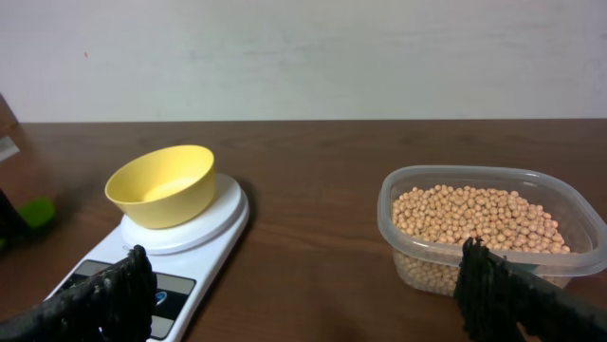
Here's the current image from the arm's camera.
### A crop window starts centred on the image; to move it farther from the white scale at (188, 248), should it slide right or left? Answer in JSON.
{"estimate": "right"}

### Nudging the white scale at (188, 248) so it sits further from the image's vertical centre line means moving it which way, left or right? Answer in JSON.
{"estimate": "left"}

